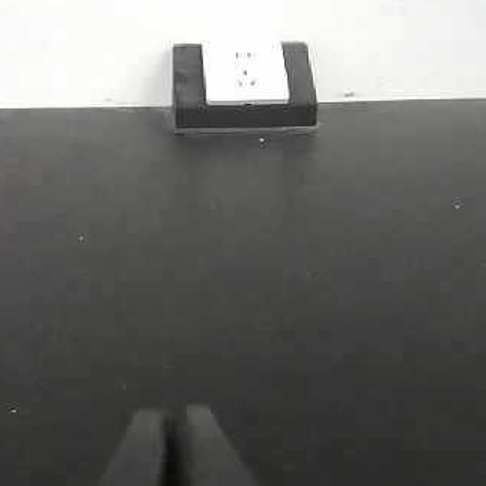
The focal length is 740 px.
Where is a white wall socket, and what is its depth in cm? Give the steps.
Pixel: (244, 72)
Edge pixels: (204, 74), (286, 72)
Size in the image = sqrt((286 - 204)**2 + (74 - 72)**2) = 82 px
Actual size ~ 8.8 cm
Depth = focal length * actual size / size in the image = 740 * 8.8 / 82 = 79.4 cm
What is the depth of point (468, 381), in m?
0.386
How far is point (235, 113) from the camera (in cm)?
76.7
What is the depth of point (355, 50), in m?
0.835
